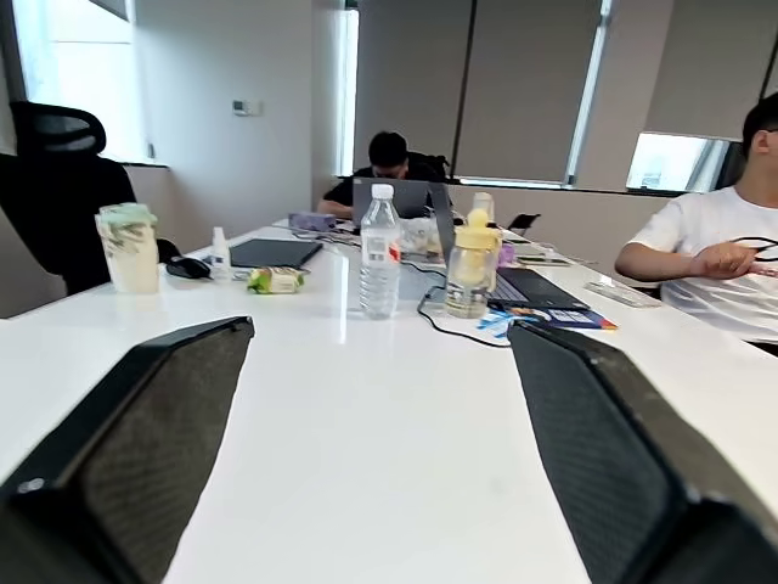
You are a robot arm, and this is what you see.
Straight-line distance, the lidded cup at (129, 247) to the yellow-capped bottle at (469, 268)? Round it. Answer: I'd say 60 cm.
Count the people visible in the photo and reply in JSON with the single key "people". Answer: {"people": 2}
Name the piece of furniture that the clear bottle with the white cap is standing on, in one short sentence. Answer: The clear bottle with the white cap is standing on a white table.
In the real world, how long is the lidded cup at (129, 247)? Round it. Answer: Looks like 16 cm.
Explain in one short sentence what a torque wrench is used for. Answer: A torque wrench is used to tighten a bolt or nut to a specific torque.
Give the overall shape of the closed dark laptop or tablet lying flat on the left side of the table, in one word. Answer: Rectangular
